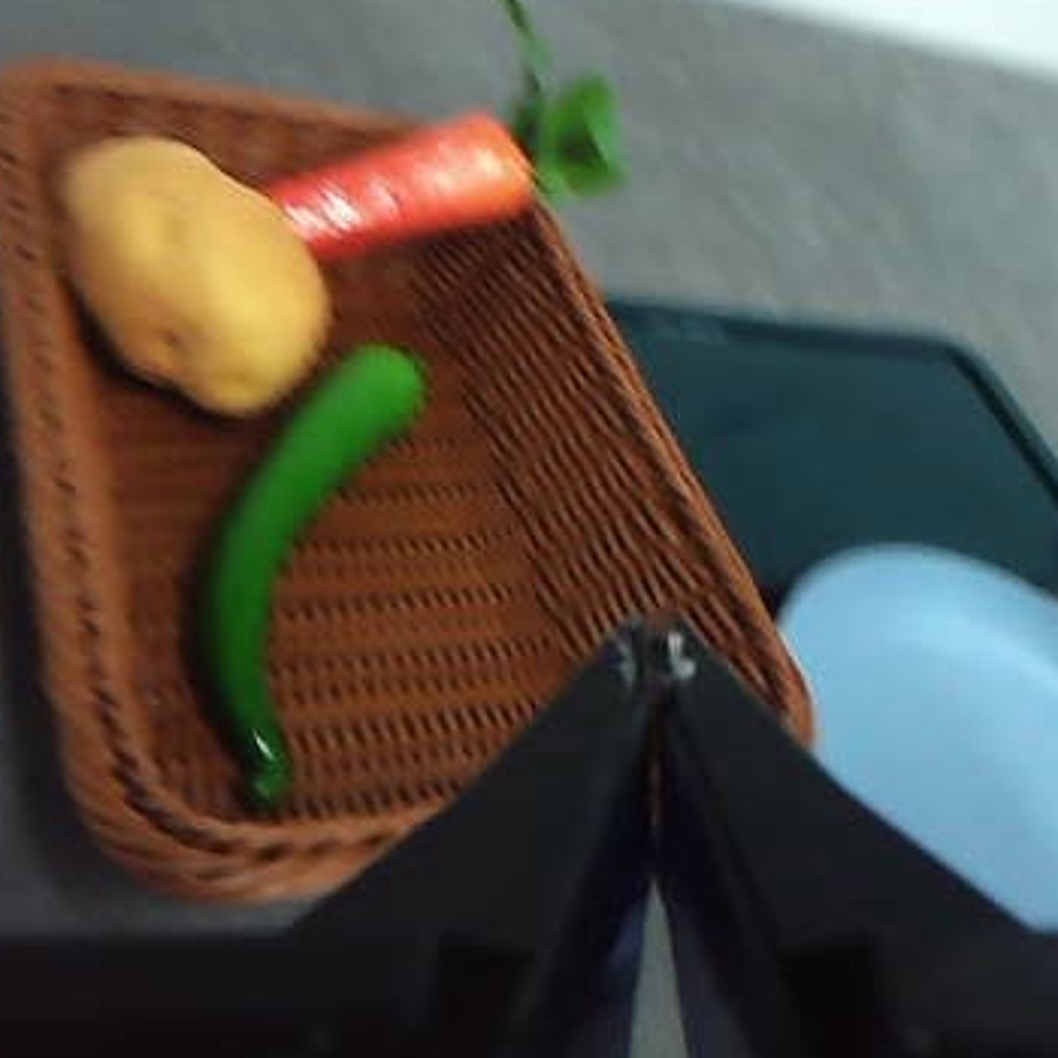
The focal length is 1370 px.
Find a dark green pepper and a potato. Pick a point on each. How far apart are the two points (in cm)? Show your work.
Dark green pepper: pixel (367, 403), depth: about 42.2 cm
Potato: pixel (191, 270), depth: about 39.2 cm
Difference across the image: about 5.8 cm
Depth difference = 42.2 - 39.2 = 3.0 cm
Straight-line distance = sqrt(difference across the image^2 + depth difference^2) = sqrt(5.8^2 + 3.0^2) = 6.5 cm
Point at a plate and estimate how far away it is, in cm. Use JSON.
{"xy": [989, 723], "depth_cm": 50.8}
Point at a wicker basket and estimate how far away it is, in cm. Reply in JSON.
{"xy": [542, 512], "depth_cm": 45.4}
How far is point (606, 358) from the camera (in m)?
0.46
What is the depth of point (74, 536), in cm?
31.7
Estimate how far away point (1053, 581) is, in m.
0.59
